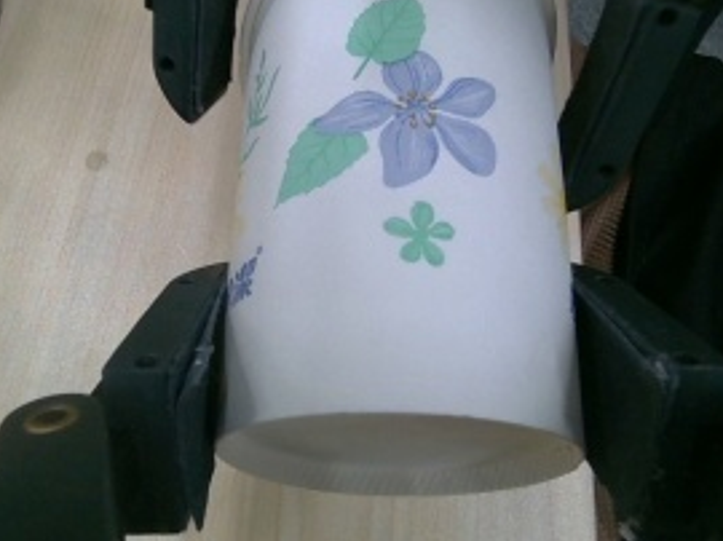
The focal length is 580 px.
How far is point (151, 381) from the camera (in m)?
0.063
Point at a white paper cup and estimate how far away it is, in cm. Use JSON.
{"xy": [403, 384], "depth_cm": 6.1}
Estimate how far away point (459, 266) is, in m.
0.066
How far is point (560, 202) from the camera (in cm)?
8.1
